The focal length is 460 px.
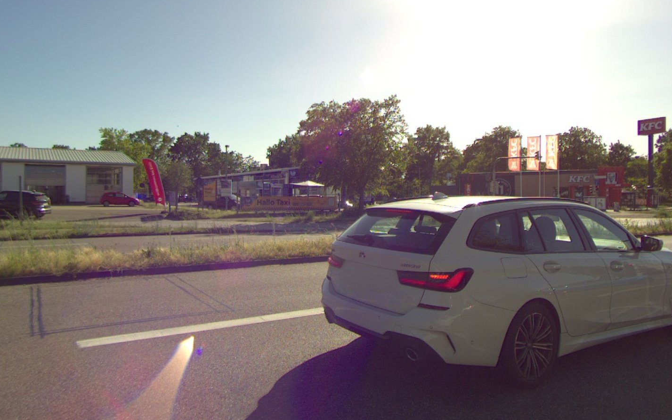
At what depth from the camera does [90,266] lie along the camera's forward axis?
7.63m

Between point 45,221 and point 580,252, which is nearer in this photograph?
point 580,252

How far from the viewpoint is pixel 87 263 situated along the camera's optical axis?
7750mm

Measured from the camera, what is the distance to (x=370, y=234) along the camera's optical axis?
4.04 meters

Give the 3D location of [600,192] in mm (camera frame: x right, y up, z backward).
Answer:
(40733, 2737, -75341)

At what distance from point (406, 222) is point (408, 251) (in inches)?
16.0

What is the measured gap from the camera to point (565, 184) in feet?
251

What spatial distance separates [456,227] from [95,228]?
19.0 metres

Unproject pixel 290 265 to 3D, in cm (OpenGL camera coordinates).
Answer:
(-90, -105, -916)

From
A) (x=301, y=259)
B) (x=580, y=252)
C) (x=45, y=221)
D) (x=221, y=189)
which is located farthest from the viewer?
(x=221, y=189)

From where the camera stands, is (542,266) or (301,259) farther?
(301,259)

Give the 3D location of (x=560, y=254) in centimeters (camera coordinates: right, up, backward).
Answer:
(191, -36, -415)

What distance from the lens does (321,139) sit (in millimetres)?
30388

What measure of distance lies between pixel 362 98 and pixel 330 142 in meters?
4.26

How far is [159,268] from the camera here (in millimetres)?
8240

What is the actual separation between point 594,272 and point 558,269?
53 cm

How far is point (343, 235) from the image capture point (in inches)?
165

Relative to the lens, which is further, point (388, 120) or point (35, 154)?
point (35, 154)

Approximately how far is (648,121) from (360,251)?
96.8 metres

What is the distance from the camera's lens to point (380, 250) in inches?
144

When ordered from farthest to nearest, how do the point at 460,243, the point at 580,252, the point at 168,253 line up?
the point at 168,253 → the point at 580,252 → the point at 460,243

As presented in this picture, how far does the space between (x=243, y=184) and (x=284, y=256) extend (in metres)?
45.6

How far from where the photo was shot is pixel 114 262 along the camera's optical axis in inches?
315
